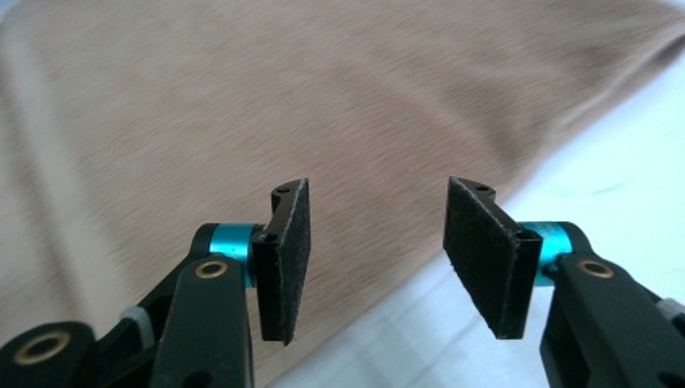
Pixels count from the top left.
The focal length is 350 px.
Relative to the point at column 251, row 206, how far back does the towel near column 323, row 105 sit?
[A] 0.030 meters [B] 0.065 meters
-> [A]
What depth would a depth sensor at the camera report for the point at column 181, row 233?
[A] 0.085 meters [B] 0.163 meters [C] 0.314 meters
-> [B]
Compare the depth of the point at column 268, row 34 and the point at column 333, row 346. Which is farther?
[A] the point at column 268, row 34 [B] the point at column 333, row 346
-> [A]
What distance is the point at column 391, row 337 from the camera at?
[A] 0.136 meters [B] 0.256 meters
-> [A]
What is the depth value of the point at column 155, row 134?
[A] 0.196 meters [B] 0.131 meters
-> [A]
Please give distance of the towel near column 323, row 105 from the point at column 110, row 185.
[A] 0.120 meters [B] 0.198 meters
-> [A]
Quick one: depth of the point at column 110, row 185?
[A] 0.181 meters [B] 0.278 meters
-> [A]
